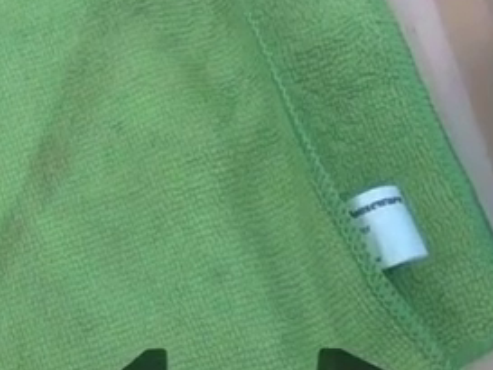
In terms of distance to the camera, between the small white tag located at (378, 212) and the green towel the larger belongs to the green towel.
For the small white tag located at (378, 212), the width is 14 millimetres.
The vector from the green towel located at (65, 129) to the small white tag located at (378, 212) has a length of 99 millimetres.
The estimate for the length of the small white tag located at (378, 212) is 22 millimetres.
